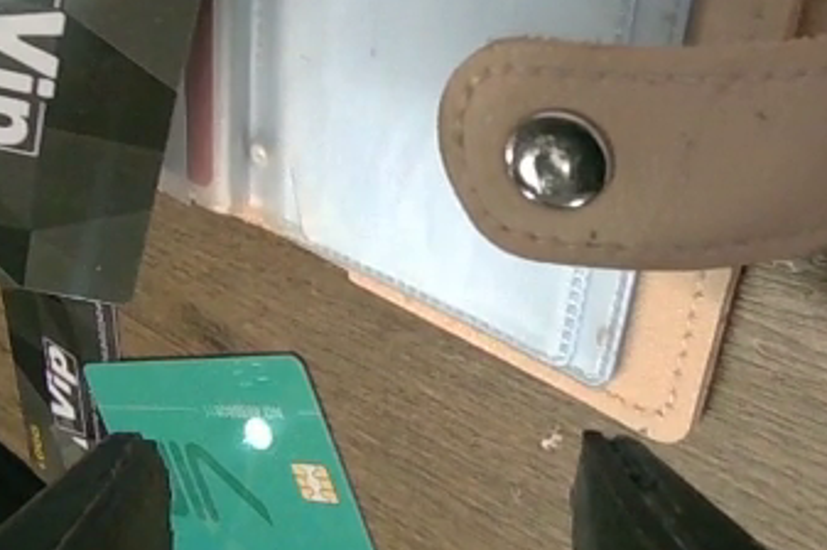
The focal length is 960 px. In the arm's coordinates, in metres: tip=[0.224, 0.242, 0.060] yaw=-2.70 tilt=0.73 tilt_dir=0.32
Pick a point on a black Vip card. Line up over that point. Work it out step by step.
Black Vip card: at (3, 168)
Where the gripper would land: (596, 319)
Offset right in the picture ≈ -0.085 m
Offset up in the picture ≈ 0.009 m
Picture right, in the arm's axes = (cos(yaw), sin(yaw)) = (cos(-2.70), sin(-2.70)) = (-0.904, -0.427)
Picture up, in the arm's axes = (-sin(yaw), cos(yaw)) = (0.427, -0.904)
Move = offset right × picture right + offset up × picture up = -0.085 × (-0.904, -0.427) + 0.009 × (0.427, -0.904) = (0.081, 0.028) m
New position = tip + move = (0.224, 0.242) + (0.081, 0.028) = (0.305, 0.270) m
Distance to move = √(0.081² + 0.028²) = 0.086 m
Lined up already (within 0.02 m)? 0.086 ≥ 0.02, so no
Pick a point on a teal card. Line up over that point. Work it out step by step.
Teal card: at (266, 507)
Where the gripper would land: (596, 319)
Offset right in the picture ≈ -0.073 m
Offset up in the picture ≈ -0.078 m
Picture right, in the arm's axes = (cos(yaw), sin(yaw)) = (cos(-2.70), sin(-2.70)) = (-0.904, -0.427)
Picture up, in the arm's axes = (-sin(yaw), cos(yaw)) = (0.427, -0.904)
Move = offset right × picture right + offset up × picture up = -0.073 × (-0.904, -0.427) + (-0.078) × (0.427, -0.904) = (0.033, 0.102) m
New position = tip + move = (0.224, 0.242) + (0.033, 0.102) = (0.257, 0.344) m
Distance to move = √(0.033² + 0.102²) = 0.107 m
Lined up already (within 0.02 m)? 0.107 ≥ 0.02, so no
